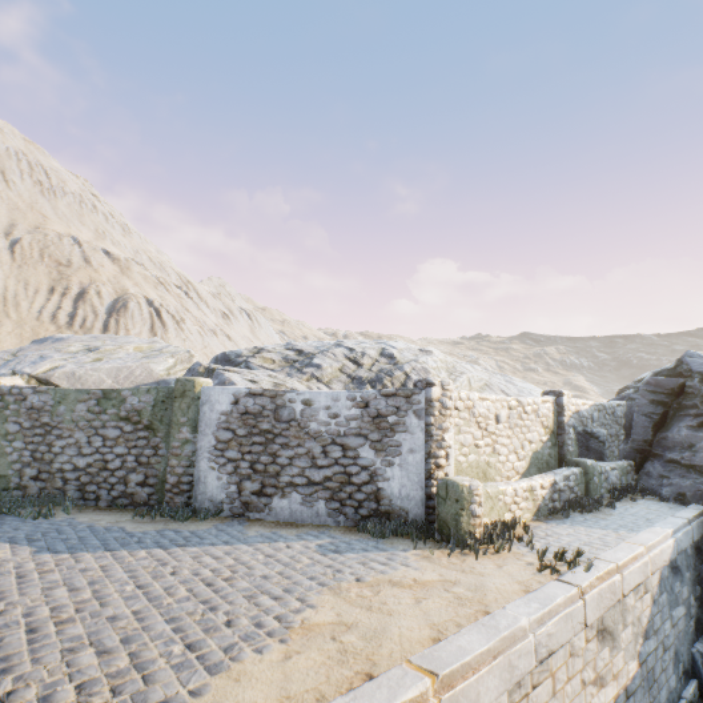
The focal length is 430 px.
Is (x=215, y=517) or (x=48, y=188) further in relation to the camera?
(x=48, y=188)

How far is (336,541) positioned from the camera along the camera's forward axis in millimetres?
8268

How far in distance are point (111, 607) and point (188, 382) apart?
5.76m

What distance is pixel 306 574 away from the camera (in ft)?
21.7

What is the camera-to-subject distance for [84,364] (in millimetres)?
15219

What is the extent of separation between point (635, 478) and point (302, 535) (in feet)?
40.3

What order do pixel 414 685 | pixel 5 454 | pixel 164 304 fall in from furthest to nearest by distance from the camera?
1. pixel 164 304
2. pixel 5 454
3. pixel 414 685

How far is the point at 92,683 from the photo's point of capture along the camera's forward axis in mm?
4060

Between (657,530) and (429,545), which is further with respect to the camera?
(657,530)

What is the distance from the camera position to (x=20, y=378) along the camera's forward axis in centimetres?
1299

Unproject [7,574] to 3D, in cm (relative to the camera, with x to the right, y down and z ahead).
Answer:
(-510, 332, 665)

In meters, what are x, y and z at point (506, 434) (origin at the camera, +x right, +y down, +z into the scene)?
(4.10, 2.19, 11.00)

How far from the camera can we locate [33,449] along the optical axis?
1185 cm

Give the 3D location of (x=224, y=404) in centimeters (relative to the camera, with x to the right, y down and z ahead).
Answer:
(-305, 128, 1050)

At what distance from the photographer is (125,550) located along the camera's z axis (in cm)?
772

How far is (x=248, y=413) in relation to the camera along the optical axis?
10.3m

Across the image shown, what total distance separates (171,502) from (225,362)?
10.1 meters

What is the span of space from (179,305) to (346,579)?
169ft

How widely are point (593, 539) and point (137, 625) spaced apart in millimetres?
8074

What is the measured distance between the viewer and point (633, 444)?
47.8ft

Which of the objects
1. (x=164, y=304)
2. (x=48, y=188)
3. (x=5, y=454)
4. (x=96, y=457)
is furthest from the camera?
(x=48, y=188)

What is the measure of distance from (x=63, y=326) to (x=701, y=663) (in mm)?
44866

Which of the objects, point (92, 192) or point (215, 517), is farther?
point (92, 192)
